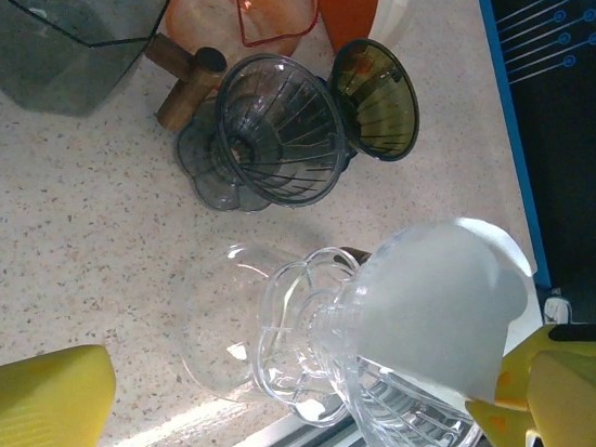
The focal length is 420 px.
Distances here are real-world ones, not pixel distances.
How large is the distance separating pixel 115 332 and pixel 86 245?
2.37 inches

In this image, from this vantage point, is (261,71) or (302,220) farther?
(302,220)

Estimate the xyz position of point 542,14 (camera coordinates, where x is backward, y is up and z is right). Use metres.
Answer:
(-0.664, 0.343, 0.400)

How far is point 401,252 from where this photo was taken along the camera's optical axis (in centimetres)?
15.9

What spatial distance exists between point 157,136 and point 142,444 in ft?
0.696

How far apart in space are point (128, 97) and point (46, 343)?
0.172 m

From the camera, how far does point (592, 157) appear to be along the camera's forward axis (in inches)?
25.22

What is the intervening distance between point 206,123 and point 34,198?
0.414ft

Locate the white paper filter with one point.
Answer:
(432,303)

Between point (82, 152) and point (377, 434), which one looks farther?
point (82, 152)

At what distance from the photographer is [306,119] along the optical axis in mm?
324

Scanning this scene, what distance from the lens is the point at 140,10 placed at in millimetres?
249

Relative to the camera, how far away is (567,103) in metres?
0.656

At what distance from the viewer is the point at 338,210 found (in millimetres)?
417

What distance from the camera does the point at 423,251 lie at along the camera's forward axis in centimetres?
15.6

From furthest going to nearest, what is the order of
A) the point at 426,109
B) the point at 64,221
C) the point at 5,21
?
the point at 426,109 → the point at 64,221 → the point at 5,21

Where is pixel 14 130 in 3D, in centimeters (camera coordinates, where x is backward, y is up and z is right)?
(-26.0, 5.7, -17.3)

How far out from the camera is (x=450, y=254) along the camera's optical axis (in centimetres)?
15.3
